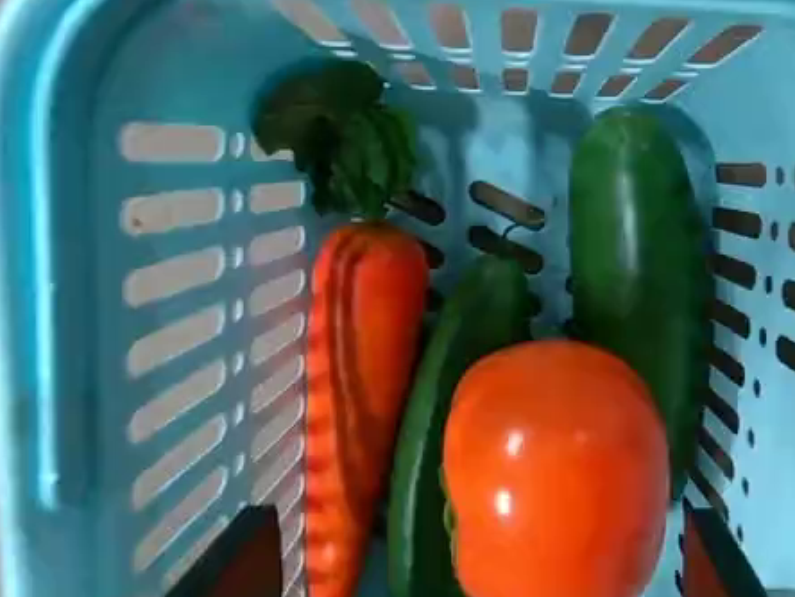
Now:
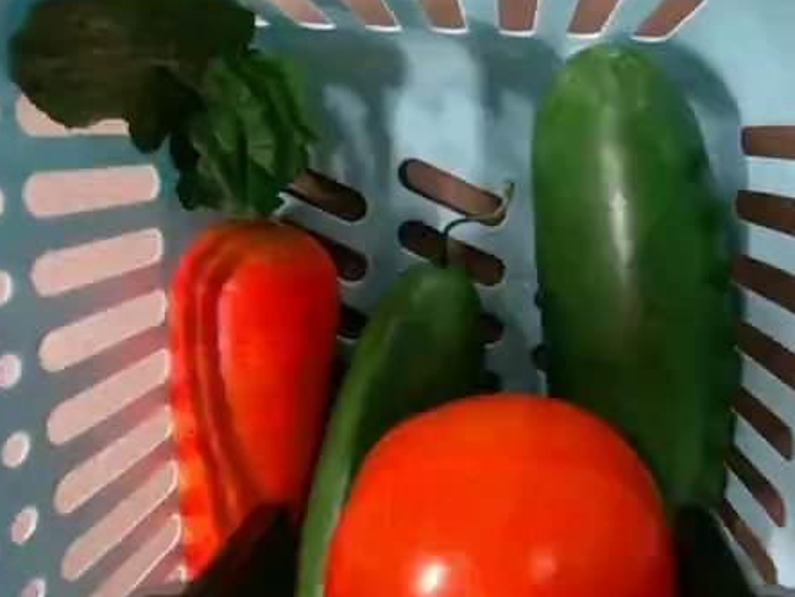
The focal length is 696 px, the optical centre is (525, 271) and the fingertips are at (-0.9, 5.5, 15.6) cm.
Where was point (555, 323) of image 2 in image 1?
[583, 296]
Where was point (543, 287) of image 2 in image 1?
[574, 271]
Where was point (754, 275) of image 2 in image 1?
[721, 264]
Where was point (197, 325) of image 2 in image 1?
[337, 292]
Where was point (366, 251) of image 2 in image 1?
[442, 247]
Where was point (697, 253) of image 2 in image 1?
[682, 249]
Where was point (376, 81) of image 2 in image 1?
[456, 124]
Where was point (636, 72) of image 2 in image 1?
[642, 126]
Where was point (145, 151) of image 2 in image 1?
[300, 171]
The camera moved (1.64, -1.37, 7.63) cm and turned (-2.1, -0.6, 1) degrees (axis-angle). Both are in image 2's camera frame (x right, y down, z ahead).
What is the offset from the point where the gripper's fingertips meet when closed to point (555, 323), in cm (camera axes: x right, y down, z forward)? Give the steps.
Same point in image 1: (583, 296)
Lens distortion: small
With the camera's turn undone = (583, 296) rotated by (2.1, 0.6, -1) degrees = (591, 269)
Shift in y = 269 - 323 = -54 px
Pixels from centre = 269 - 271 = -2 px
Depth = (focal length · move down - pixels from centre · move ahead) / shift = (696 · (-1.37) - (-2) · 7.63) / (-54) = (-953.52 - (-15.26)) / (-54) = -938.26 / (-54) = 17.4 cm
Right of the camera = (x - centre x) · depth / focal length = (555 - 525) · 17.4 / 696 = 0.8 cm
Down from the camera = (y - centre y) · depth / focal length = (323 - 271) · 17.4 / 696 = 1.3 cm
From the fingertips = (right, down, depth) - fingertips = (0.8, 1.3, 17.4) - (-0.9, 5.5, 15.6) = (1.7, -4.2, 1.8) cm
Between the fingers? no
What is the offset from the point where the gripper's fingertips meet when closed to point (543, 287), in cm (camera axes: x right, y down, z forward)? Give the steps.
Same point in image 1: (574, 271)
Lens distortion: small
With the camera's turn undone = (574, 271) rotated by (2.1, 0.6, -1) degrees = (581, 245)
Shift in y = 245 - 287 = -42 px
Pixels from centre = 245 - 271 = -26 px
Depth = (focal length · move down - pixels from centre · move ahead) / shift = (696 · (-1.37) - (-26) · 7.63) / (-42) = (-953.52 - (-198.38)) / (-42) = -755.14 / (-42) = 18.0 cm
Right of the camera = (x - centre x) · depth / focal length = (543 - 525) · 18.0 / 696 = 0.5 cm
Down from the camera = (y - centre y) · depth / focal length = (287 - 271) · 18.0 / 696 = 0.4 cm
From the fingertips = (right, down, depth) - fingertips = (0.5, 0.4, 18.0) - (-0.9, 5.5, 15.6) = (1.4, -5.1, 2.4) cm
Between the fingers? no
